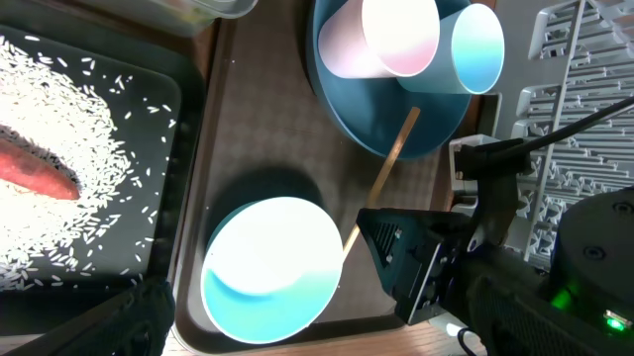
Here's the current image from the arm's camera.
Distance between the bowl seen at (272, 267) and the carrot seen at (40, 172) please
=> The actual distance between the bowl seen at (272, 267) and the carrot seen at (40, 172) is close to 7.3 inches.
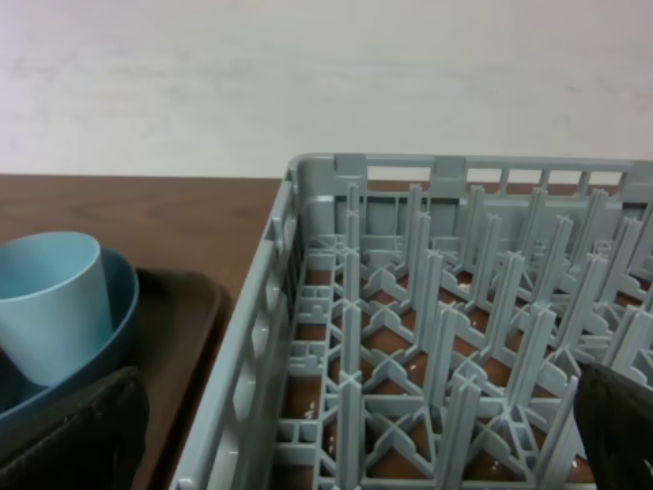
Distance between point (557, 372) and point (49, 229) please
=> The actual distance between point (557, 372) and point (49, 229) is close to 20.5 inches.
